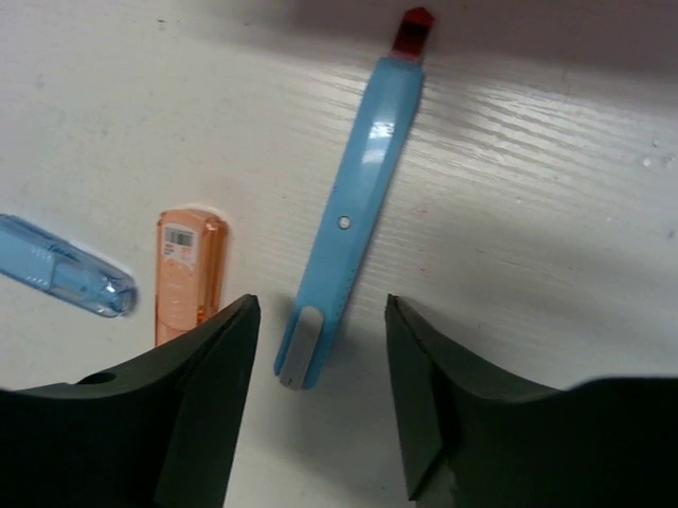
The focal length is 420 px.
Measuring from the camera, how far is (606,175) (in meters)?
0.13

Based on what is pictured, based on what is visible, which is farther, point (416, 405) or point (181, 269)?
point (181, 269)

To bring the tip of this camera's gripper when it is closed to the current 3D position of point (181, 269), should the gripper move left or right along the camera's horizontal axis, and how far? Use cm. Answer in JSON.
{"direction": "left", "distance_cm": 5.7}

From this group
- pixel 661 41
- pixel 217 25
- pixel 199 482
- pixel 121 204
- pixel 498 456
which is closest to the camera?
pixel 498 456

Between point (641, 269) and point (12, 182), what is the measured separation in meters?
0.27

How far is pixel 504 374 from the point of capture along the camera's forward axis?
0.08m

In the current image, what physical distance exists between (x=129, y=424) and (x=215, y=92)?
5.52 inches

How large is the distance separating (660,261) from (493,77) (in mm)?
79

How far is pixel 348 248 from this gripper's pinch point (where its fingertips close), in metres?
0.02

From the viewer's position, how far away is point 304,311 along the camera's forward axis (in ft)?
0.51

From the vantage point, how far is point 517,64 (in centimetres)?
13.2

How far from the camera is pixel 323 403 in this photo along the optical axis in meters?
0.17

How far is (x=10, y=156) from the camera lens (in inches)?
7.84

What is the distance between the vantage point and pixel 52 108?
0.19 metres

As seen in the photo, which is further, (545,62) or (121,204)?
(121,204)

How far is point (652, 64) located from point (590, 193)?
4.0 centimetres

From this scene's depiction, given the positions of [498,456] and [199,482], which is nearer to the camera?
[498,456]

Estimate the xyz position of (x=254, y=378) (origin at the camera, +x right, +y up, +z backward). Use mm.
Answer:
(-37, -51, -179)

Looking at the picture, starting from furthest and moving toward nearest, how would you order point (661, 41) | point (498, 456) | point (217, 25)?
point (217, 25) > point (661, 41) > point (498, 456)

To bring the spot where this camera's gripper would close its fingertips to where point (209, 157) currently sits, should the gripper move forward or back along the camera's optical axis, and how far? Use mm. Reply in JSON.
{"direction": "forward", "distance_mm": 19}

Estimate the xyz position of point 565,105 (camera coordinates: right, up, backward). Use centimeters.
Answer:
(7.1, 4.9, -13.0)

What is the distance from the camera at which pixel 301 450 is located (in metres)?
0.18

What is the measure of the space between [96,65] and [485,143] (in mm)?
165

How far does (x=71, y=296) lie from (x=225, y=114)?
110mm

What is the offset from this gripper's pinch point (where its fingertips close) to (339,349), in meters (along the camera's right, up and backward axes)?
(0.006, -0.019, -0.016)

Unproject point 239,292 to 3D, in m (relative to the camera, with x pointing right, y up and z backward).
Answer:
(-0.042, -0.014, -0.174)

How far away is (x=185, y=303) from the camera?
0.552ft
